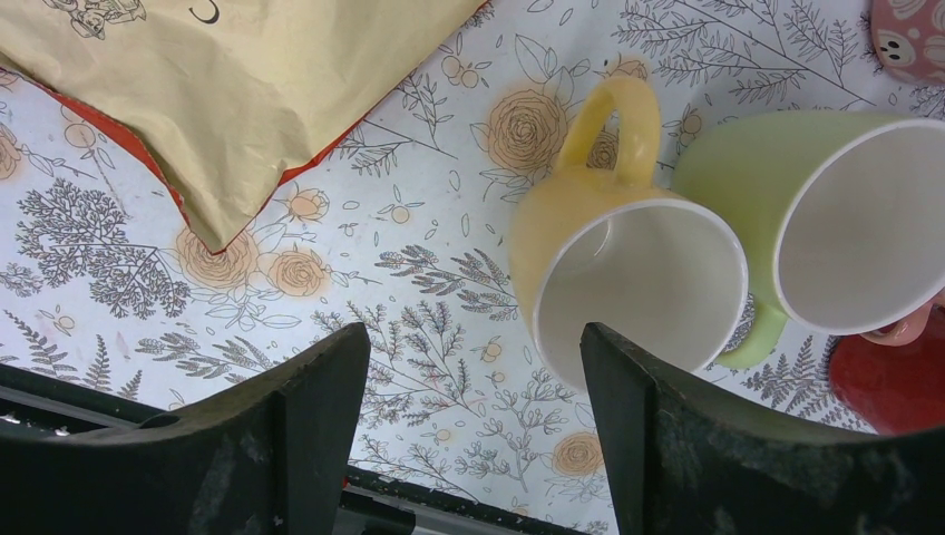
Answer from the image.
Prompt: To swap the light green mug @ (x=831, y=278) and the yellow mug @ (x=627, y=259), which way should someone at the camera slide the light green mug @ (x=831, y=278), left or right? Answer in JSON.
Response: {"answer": "left"}

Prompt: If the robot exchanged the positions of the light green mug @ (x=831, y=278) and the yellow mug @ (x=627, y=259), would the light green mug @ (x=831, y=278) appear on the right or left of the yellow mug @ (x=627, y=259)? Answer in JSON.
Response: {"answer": "left"}

